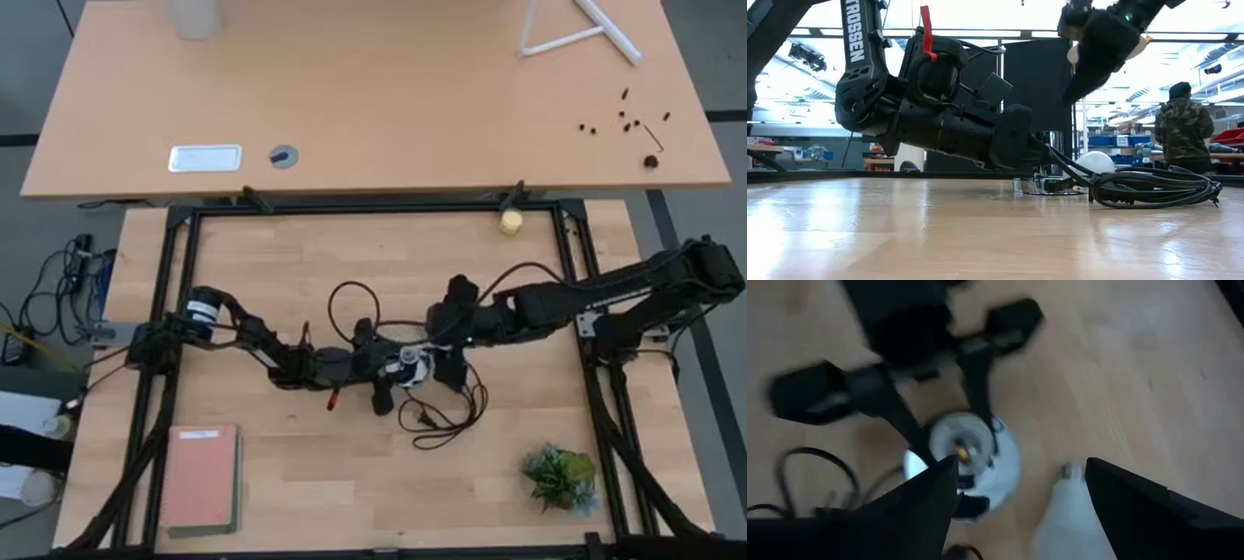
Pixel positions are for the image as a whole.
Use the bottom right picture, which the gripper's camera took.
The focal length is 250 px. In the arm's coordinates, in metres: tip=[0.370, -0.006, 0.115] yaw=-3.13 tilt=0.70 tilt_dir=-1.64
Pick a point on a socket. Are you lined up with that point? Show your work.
Socket: pixel (965, 455)
Where the gripper would land if lowered vertically: (998, 486)
Offset right in the picture ≈ -0.029 m
Offset up in the picture ≈ 0.024 m
Picture right, in the arm's axes = (cos(yaw), sin(yaw)) = (cos(-3.13), sin(-3.13)) = (-1.000, -0.012)
Picture up, in the arm's axes = (-sin(yaw), cos(yaw)) = (0.012, -1.000)
Move = offset right * picture right + offset up * picture up = -0.029 * (-1.000, -0.012) + 0.024 * (0.012, -1.000) = (0.029, -0.024) m
New position = tip + move = (0.370, -0.006) + (0.029, -0.024) = (0.399, -0.030) m
Distance to move = sqrt(0.029^2 + (-0.024)^2) = 0.038 m
Lined up (within 0.02 m)? 0.038 >= 0.02, so no
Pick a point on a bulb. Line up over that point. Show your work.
Bulb: pixel (1066, 505)
Where the gripper would land if lowered vertically: (998, 486)
Offset right in the picture ≈ 0.060 m
Offset up in the picture ≈ -0.015 m
Picture right, in the arm's axes = (cos(yaw), sin(yaw)) = (cos(-3.13), sin(-3.13)) = (-1.000, -0.012)
Picture up, in the arm's axes = (-sin(yaw), cos(yaw)) = (0.012, -1.000)
Move = offset right * picture right + offset up * picture up = 0.060 * (-1.000, -0.012) + (-0.015) * (0.012, -1.000) = (-0.060, 0.014) m
New position = tip + move = (0.370, -0.006) + (-0.060, 0.014) = (0.310, 0.008) m
Distance to move = sqrt((-0.060)^2 + 0.014^2) = 0.062 m
Lined up already (within 0.02 m)? 0.062 >= 0.02, so no
